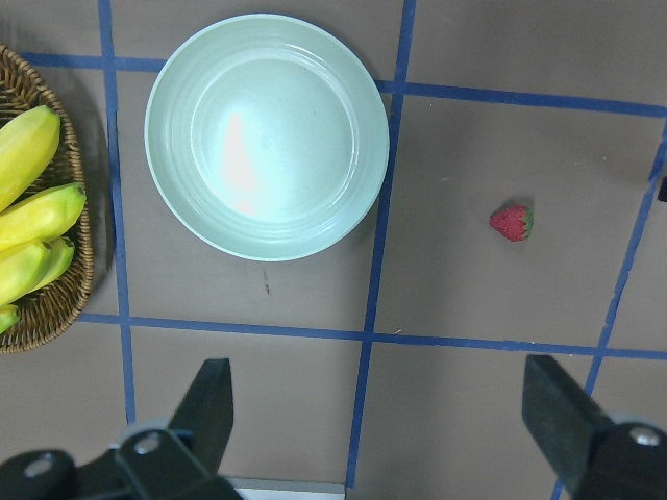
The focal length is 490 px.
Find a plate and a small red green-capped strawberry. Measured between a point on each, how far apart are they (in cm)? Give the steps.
Plate: pixel (267, 130), depth ≈ 41.2 cm
Small red green-capped strawberry: pixel (513, 221), depth ≈ 42.2 cm
Gap across the image ≈ 22.5 cm
Depth gap = 42.2 - 41.2 = 1.0 cm
Distance = √(gap across the image² + depth gap²) = √(22.5² + 1.0²) = 22.5 cm
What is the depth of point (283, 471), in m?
0.546
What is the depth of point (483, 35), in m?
0.394
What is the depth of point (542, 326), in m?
0.487
